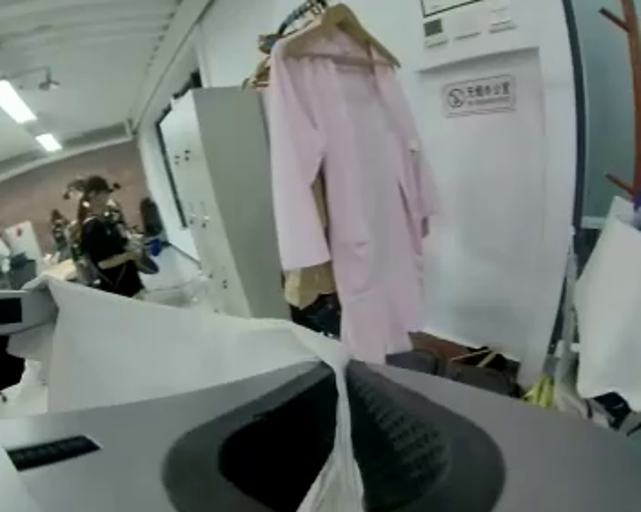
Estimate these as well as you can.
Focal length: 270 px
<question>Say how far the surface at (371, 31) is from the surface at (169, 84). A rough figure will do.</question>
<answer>332 centimetres</answer>
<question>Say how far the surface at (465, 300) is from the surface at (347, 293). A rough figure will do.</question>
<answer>68 centimetres</answer>
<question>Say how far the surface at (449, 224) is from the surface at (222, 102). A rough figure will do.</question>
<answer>136 centimetres</answer>
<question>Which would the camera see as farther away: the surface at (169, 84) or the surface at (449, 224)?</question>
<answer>The surface at (169, 84)</answer>
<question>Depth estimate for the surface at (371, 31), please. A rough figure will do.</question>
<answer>86 centimetres</answer>
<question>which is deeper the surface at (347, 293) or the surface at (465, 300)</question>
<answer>The surface at (465, 300)</answer>
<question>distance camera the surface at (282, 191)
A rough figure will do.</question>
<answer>57 centimetres</answer>
